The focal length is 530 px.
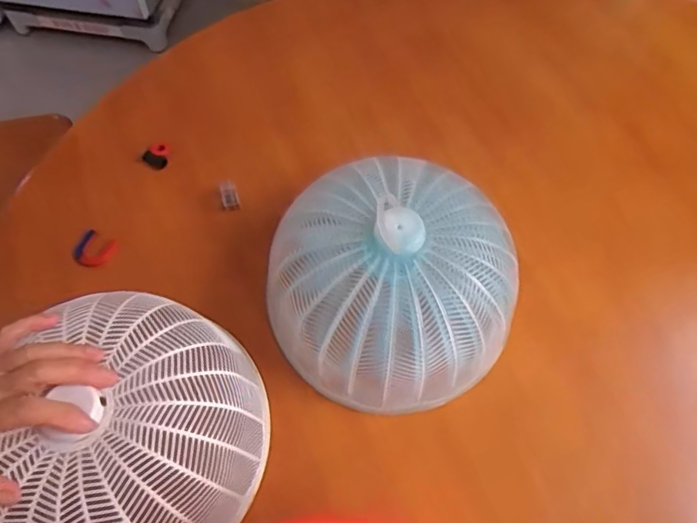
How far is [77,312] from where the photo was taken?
425 millimetres

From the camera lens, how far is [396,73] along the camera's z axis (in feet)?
2.31

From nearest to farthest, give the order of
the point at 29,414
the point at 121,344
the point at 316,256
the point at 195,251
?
the point at 29,414 → the point at 121,344 → the point at 316,256 → the point at 195,251

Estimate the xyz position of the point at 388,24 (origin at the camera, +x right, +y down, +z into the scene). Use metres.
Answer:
(0.054, -0.319, 0.711)

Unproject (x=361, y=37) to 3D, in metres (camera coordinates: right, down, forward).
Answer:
(0.018, -0.299, 0.705)

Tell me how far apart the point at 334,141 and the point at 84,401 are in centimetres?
43.1

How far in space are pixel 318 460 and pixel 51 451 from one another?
211mm

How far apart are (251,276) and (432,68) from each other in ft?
1.23

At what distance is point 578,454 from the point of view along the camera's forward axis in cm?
48.8

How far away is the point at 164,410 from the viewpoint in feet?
1.25

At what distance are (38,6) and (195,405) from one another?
1729 mm

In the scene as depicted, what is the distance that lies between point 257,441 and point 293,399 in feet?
0.20

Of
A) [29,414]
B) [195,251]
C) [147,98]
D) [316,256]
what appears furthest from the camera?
[147,98]

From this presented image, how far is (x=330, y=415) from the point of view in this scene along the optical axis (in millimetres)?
488

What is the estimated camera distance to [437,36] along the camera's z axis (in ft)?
2.34

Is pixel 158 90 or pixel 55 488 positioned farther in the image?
pixel 158 90

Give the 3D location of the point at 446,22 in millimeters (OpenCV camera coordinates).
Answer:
(132, -323, 714)

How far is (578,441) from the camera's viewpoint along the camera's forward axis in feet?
1.62

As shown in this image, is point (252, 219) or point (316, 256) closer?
point (316, 256)

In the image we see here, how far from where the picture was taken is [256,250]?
58.6 cm

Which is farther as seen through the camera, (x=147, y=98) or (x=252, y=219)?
(x=147, y=98)

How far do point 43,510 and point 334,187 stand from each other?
1.087ft

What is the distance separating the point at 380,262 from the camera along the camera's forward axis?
435mm
